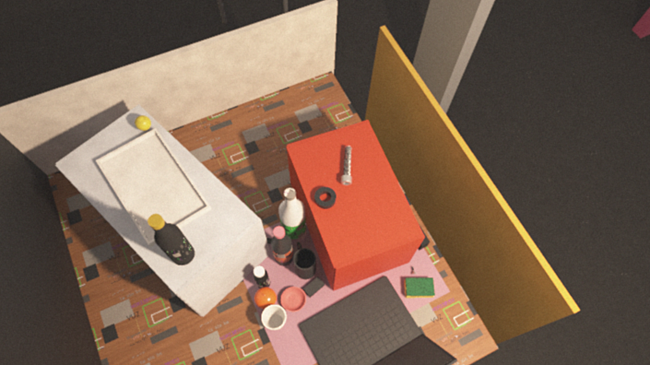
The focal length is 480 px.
**Question:** Work out how far the surface at column 155, row 260 is from the camera's viewpoint. (in meters) A rough figure will do.
**Answer:** 1.2 metres

**Question:** Work out how far the tray located at column 152, row 183 is from the camera's viewpoint. (in meters) A rough figure will do.
**Answer:** 1.3 metres

**Question:** Work out how far the ball located at column 143, row 123 is from the camera's viewpoint. (in meters) A rough figure will do.
**Answer:** 1.3 metres

**Question:** Work out how far the surface at column 289, row 227 is from the camera's viewpoint. (in meters) A rough figure will do.
**Answer:** 1.4 metres

**Question:** Work out how far the surface at column 310, row 244 is from the camera's viewpoint. (in meters) A rough figure will do.
**Answer:** 1.5 metres

